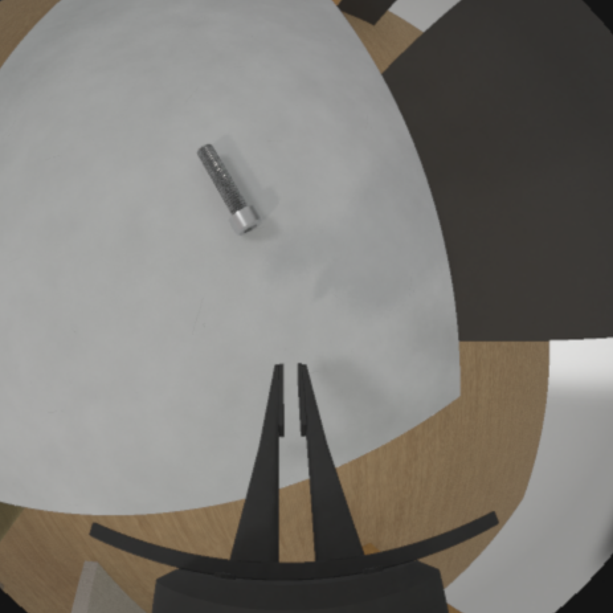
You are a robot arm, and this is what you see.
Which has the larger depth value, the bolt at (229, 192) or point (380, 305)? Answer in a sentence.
I'd go with point (380, 305).
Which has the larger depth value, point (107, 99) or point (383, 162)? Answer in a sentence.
I'd go with point (383, 162).
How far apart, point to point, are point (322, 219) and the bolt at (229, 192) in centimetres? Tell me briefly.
Looks like 7.1 cm.
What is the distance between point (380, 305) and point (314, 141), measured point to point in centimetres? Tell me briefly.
Straight line: 14.6 cm.
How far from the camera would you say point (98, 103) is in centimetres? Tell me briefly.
10.6 cm from the camera.
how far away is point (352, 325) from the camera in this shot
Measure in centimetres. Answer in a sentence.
It's about 18.5 cm away.
